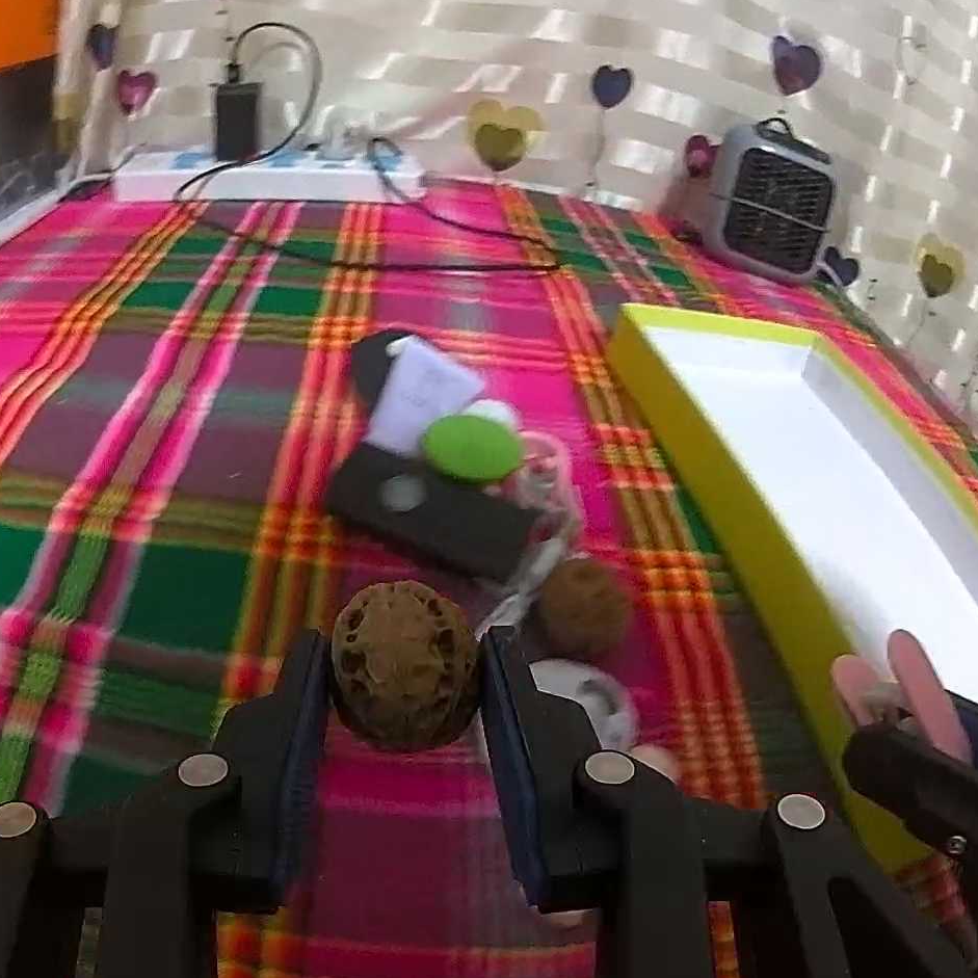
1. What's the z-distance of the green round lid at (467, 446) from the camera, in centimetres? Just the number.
21.0
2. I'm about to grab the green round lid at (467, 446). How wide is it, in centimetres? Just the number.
3.3
